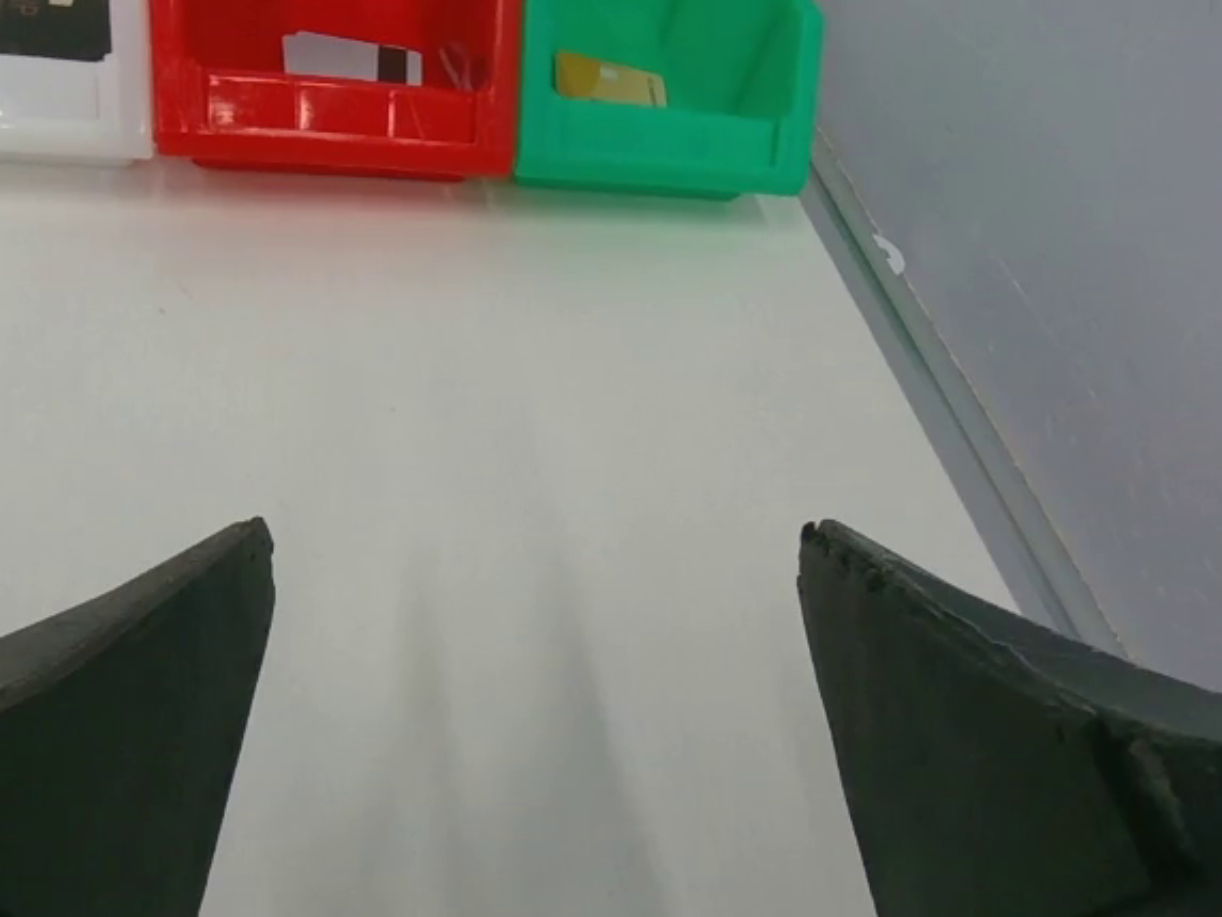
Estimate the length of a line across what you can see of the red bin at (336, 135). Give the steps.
True size: about 11.9 cm
Opposite edges: (152, 49), (518, 49)
Size in pixels = 518 - 152 = 366 px
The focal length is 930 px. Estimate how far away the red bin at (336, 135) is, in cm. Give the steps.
Distance from the camera = focal length * true size / size in pixels = 930 * 11.9 / 366 = 30.2 cm
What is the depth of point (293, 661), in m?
0.228
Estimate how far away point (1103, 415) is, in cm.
36.2
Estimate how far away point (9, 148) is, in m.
0.289
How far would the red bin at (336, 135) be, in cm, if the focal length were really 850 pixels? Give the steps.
Distance from the camera = focal length * true size / size in pixels = 850 * 11.9 / 366 = 27.6 cm
